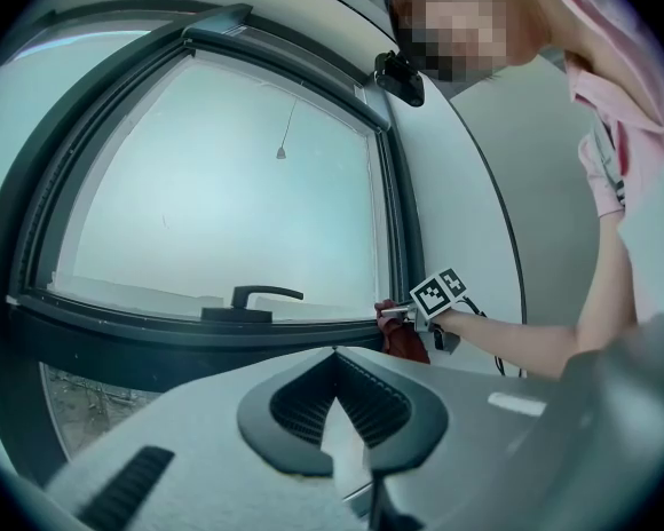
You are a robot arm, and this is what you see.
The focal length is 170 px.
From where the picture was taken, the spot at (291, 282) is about 36.9 cm away.
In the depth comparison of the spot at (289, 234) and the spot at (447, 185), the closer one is the spot at (289, 234).
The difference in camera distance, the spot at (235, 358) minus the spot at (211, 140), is -7.6 cm.
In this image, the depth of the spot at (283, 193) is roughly 38.9 cm.
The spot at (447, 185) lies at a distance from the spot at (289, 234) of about 50.9 cm.
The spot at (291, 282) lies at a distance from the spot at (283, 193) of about 21.1 cm.
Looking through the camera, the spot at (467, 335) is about 25.9 cm away.
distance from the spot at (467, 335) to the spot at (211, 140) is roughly 67.4 cm
